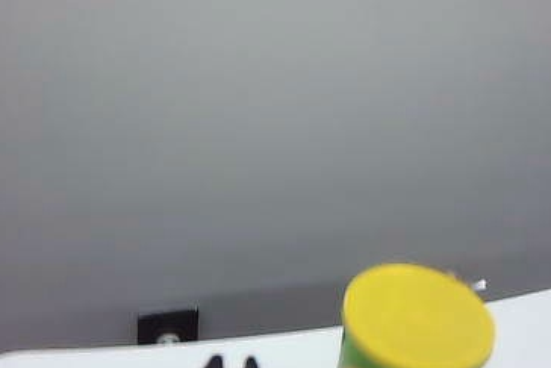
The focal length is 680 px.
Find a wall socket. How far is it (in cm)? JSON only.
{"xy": [168, 326], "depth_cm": 99.3}
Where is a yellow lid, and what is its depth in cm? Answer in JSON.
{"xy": [414, 318], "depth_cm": 32.4}
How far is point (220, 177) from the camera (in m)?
0.902
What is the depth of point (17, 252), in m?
0.871
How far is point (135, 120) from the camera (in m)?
0.829
